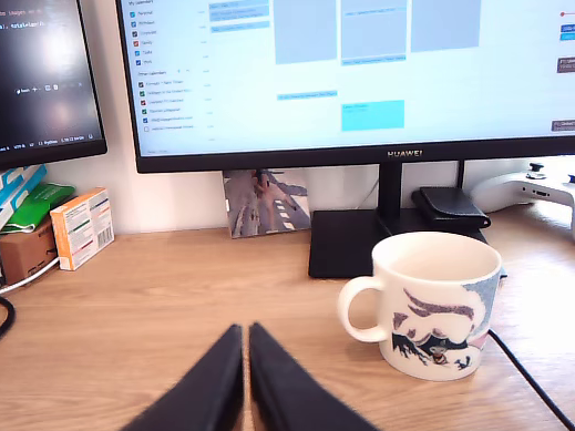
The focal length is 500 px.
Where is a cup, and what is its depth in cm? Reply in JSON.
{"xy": [431, 305], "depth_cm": 30.8}
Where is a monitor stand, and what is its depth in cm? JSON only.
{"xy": [359, 240], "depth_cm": 53.6}
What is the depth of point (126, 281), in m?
0.516
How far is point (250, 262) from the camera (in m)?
0.532
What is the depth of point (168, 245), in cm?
59.3
